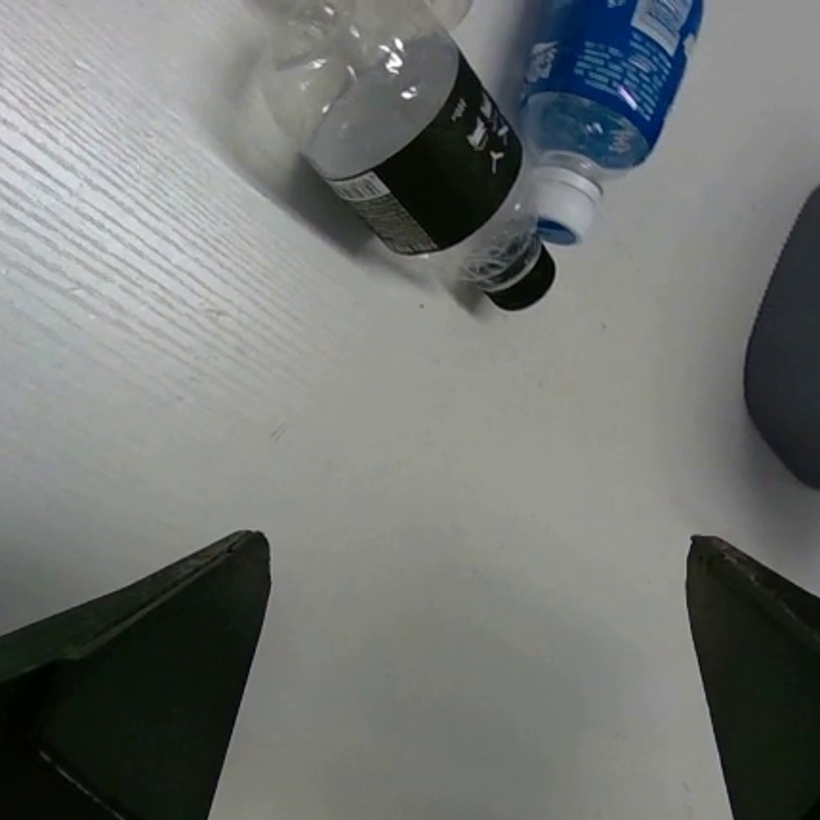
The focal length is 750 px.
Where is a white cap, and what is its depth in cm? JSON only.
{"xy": [567, 199], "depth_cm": 30.3}
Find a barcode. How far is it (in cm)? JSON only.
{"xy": [656, 29], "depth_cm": 29.3}
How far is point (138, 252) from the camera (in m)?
0.239
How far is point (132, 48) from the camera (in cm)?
22.7
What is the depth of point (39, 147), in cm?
21.6
